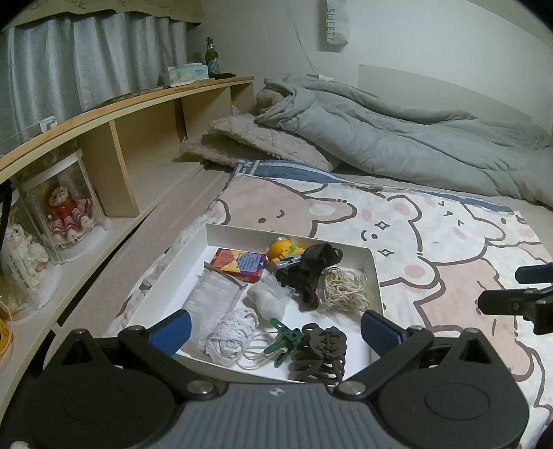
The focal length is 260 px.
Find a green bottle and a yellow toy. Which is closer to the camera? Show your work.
Green bottle: at (212, 56), depth ~ 102.1 cm
Yellow toy: at (283, 248), depth ~ 42.4 cm
Depths: 42.4 < 102.1
Closer: yellow toy
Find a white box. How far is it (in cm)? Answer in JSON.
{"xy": [168, 295], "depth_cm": 37.6}
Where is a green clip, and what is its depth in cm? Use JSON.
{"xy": [289, 338], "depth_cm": 30.2}
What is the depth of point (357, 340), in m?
0.340
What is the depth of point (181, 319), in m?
0.129
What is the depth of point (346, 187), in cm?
70.0
